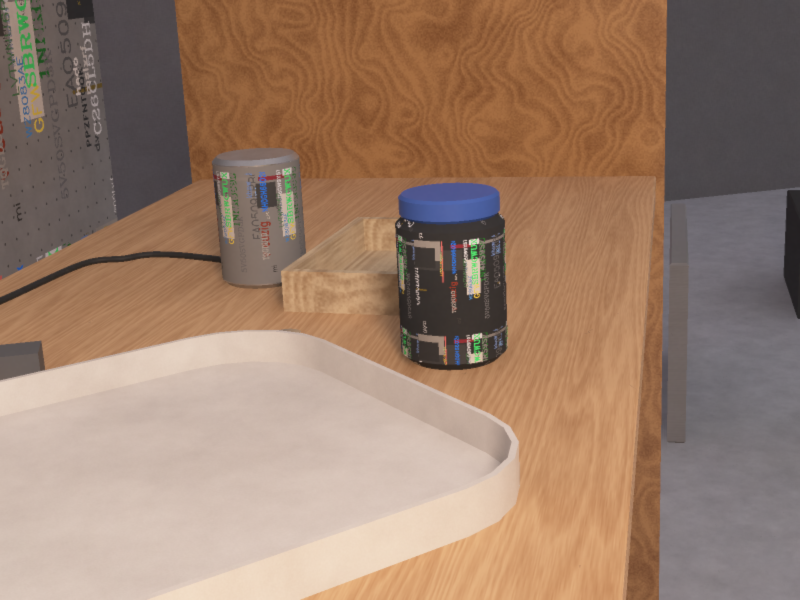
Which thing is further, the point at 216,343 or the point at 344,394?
the point at 216,343

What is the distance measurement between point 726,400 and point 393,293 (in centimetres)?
190.6

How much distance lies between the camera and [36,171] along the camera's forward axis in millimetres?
1411

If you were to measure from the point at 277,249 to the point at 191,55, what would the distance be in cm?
58.7

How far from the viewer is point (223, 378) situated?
0.796 m

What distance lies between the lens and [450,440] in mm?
677

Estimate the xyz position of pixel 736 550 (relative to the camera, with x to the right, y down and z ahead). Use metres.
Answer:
(0.564, 0.420, 2.012)

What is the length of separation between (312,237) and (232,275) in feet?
0.623

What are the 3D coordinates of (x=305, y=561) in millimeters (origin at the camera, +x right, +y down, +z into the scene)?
(-41, 113, 520)

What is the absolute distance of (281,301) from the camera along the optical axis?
38.62 inches

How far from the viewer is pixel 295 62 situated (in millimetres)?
1485

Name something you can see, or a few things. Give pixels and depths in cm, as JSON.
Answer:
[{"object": "can", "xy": [258, 215], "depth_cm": 100.1}]

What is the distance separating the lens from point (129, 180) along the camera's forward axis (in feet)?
13.750

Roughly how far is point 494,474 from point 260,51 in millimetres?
1017

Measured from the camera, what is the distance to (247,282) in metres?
1.018

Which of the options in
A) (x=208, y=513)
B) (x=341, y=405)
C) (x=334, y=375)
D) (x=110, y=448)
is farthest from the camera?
(x=334, y=375)

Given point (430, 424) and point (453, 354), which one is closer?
point (430, 424)

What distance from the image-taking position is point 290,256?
1.021m
